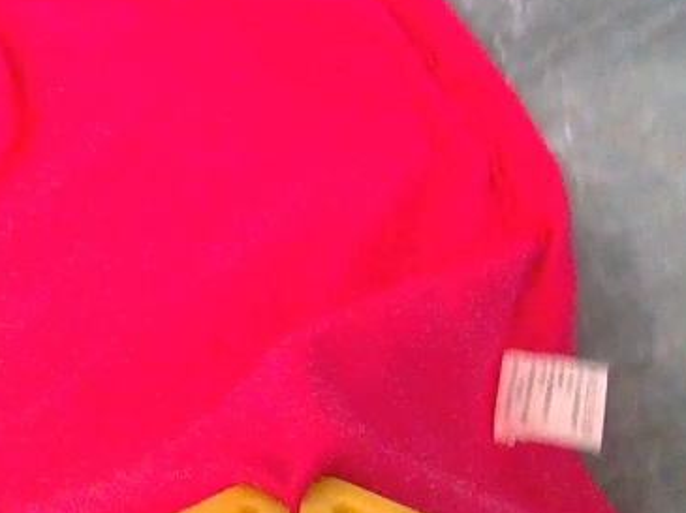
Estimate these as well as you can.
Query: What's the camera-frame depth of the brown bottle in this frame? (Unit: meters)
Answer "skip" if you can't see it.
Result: skip
